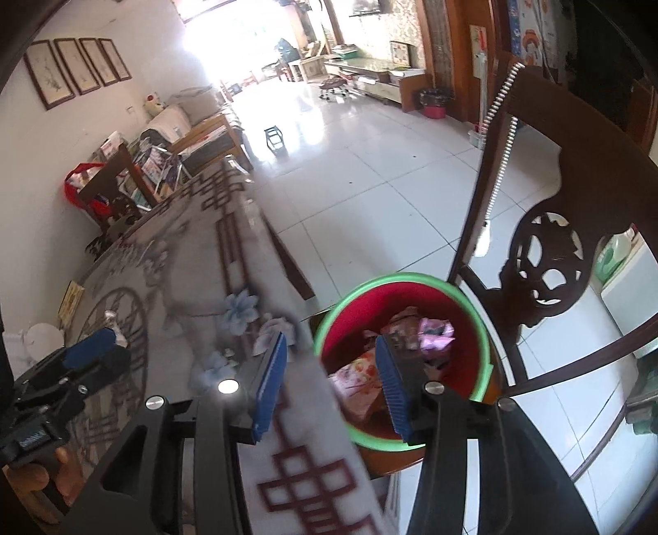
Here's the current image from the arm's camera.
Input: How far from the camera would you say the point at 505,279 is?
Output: 15.8 in
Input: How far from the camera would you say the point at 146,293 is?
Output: 15.7 in
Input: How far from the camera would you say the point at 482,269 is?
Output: 41.0 in
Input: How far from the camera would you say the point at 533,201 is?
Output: 45.1 in
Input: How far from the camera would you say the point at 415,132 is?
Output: 69.1 in
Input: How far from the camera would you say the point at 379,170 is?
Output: 61.9 in
